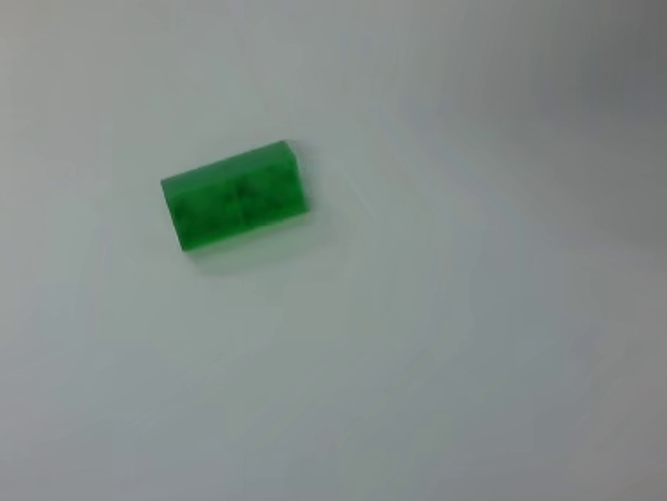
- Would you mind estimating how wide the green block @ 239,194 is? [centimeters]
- Around 1.7 centimeters across.
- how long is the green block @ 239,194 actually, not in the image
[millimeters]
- About 31 millimeters.
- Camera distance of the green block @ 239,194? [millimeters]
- 246 millimeters or so.
